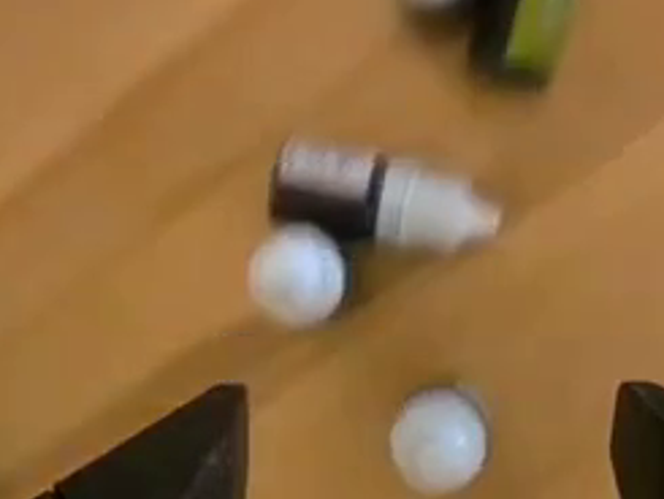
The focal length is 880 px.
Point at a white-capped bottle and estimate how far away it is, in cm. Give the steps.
Position in the image: (443, 440)
Edge pixels: (439, 389), (439, 494)
Size in the image = 494 − 389 = 105 px
Physical size ≈ 2.2 cm
Depth = focal length × physical size ÷ size in the image = 880 × 2.2 ÷ 105 = 18.4 cm
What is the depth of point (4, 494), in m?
0.21
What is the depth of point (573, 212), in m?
0.19
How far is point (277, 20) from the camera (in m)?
0.20
